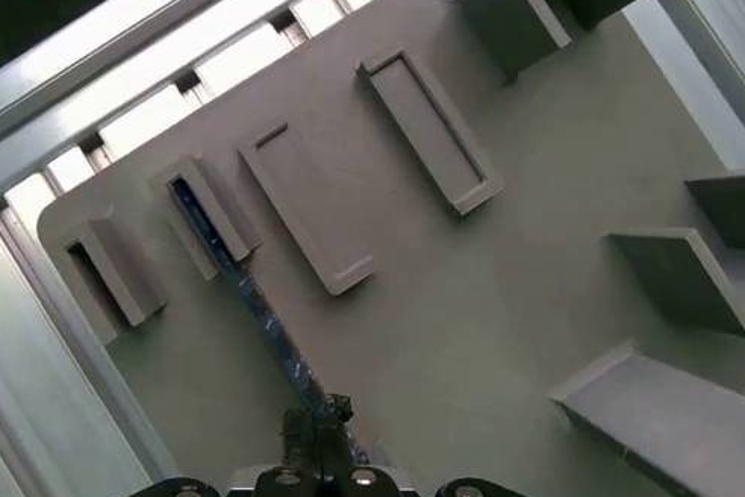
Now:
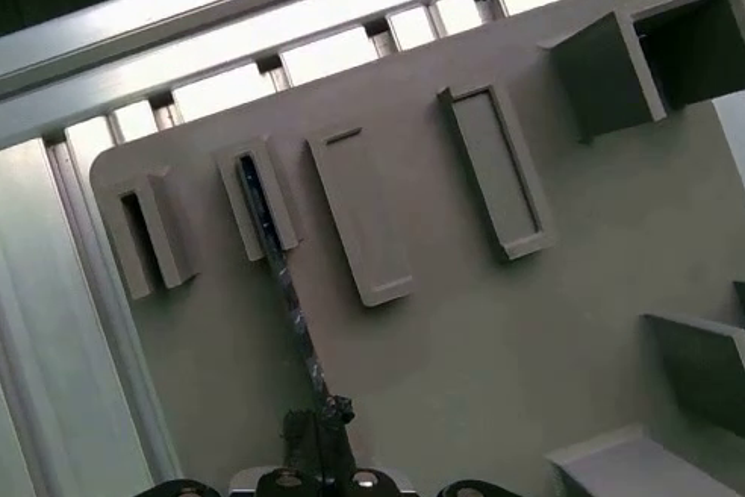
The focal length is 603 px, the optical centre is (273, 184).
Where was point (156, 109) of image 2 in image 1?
[89, 153]
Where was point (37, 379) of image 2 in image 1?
[36, 445]
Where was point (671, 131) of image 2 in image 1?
[588, 50]
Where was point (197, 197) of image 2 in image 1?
[147, 230]
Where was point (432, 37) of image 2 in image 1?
[339, 16]
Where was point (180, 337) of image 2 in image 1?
[165, 369]
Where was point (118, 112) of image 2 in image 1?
[52, 165]
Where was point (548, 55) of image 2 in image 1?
[454, 6]
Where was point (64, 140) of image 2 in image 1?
[6, 205]
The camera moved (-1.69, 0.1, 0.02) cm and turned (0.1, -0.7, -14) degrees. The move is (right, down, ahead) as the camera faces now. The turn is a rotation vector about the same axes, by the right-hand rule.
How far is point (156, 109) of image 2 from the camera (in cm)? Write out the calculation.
Match in image 1: (89, 153)
Lens distortion: small
Corrected for the turn = (89, 153) rotated by (-0.1, 0.7, 14) degrees = (110, 112)
Shift in x = 110 - 156 = -46 px
Pixels from centre = 110 - 273 = -163 px
Depth = (focal length * move right - pixels from centre * move ahead) / shift = (603 * (-1.69) - (-163) * 0.02) / (-46) = (-1019.07 - (-3.26)) / (-46) = -1015.81 / (-46) = 22.1 cm
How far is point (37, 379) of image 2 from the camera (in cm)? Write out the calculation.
Match in image 1: (36, 445)
Lens distortion: small
Corrected for the turn = (36, 445) rotated by (-0.1, 0.7, 14) degrees = (-12, 381)
Shift in x = -12 - 37 = -49 px
Pixels from centre = -12 - 273 = -285 px
Depth = (focal length * move right - pixels from centre * move ahead) / shift = (603 * (-1.69) - (-285) * 0.02) / (-49) = (-1019.07 - (-5.7)) / (-49) = -1013.37 / (-49) = 20.7 cm
